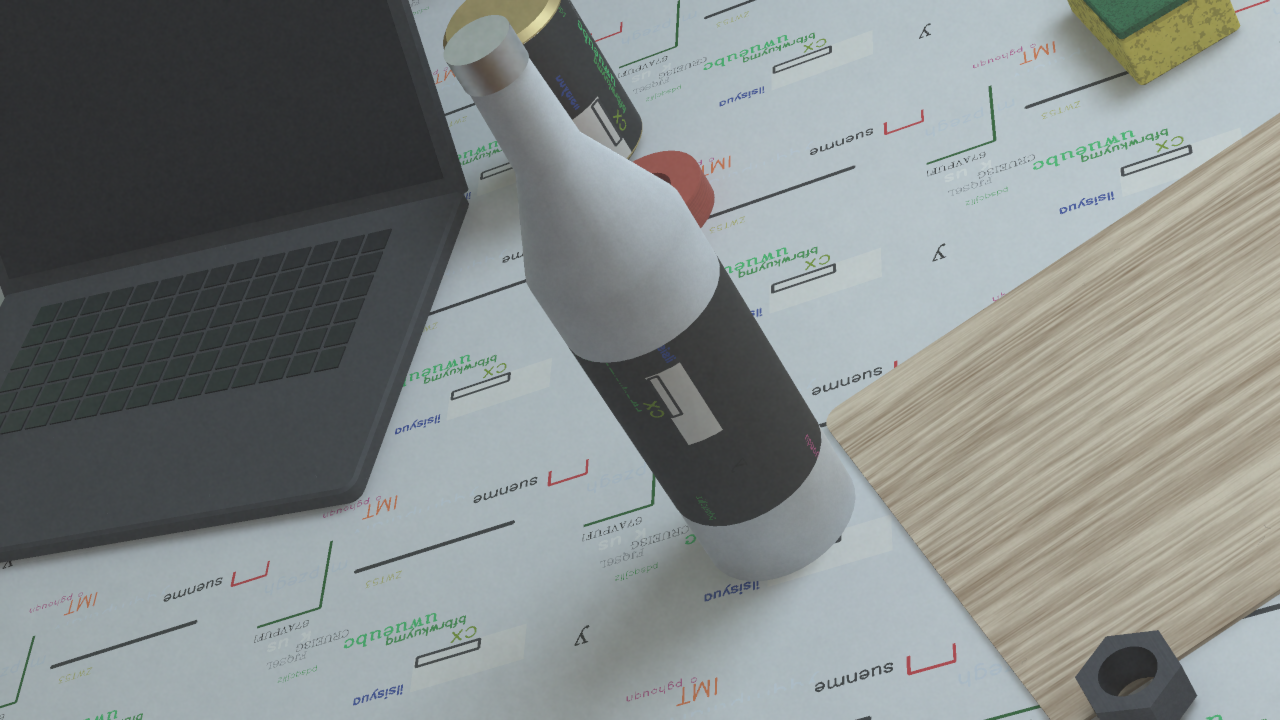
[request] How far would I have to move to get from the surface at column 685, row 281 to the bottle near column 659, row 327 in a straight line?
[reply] 0.02 m
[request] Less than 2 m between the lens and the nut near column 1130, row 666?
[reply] yes
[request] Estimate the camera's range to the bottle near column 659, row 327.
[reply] 1.13 m
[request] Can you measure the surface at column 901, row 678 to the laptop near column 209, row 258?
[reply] 0.64 m
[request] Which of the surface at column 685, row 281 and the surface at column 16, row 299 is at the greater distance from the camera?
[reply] the surface at column 16, row 299
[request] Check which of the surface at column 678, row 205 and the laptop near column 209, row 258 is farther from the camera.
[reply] the laptop near column 209, row 258
